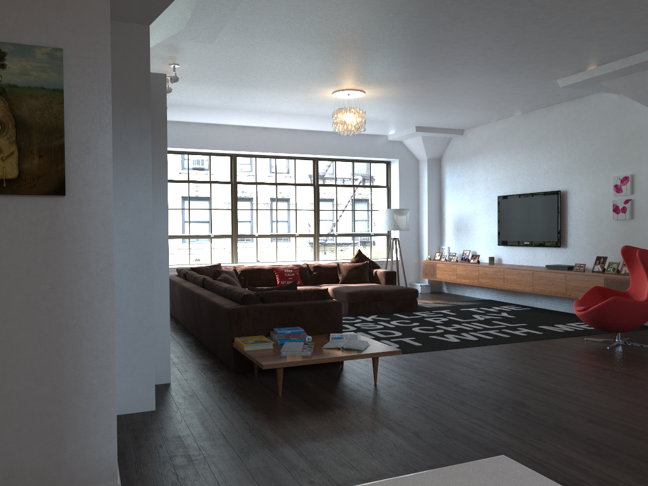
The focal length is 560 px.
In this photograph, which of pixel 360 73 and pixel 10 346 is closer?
pixel 10 346

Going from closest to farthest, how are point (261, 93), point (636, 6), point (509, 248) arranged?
1. point (636, 6)
2. point (261, 93)
3. point (509, 248)

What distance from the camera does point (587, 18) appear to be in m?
4.83

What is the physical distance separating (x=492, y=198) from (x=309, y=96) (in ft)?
12.4

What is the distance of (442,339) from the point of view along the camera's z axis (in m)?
6.04

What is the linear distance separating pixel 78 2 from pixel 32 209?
888 millimetres

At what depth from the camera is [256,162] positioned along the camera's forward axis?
10.0 metres

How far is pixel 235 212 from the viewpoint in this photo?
983 centimetres

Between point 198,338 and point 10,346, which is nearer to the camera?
point 10,346

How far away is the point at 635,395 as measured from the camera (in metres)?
3.98

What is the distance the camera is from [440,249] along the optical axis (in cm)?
1075

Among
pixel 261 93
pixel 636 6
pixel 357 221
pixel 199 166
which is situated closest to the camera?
pixel 636 6

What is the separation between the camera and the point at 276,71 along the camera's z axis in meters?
6.35

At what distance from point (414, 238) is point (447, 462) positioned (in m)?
8.23

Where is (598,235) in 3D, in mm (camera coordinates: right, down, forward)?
(3664, -97, 7496)

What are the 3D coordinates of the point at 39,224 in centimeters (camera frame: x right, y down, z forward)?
(-117, -8, 230)

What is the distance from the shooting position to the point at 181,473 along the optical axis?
275 cm

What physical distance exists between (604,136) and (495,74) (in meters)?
1.99

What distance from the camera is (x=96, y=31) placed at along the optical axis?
7.80 feet

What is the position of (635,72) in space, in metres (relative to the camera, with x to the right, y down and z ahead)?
(3.43, -1.88, 6.18)

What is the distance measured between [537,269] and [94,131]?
22.5 ft

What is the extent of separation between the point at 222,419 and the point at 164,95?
2477 millimetres

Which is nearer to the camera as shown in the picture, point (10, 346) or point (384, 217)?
point (10, 346)
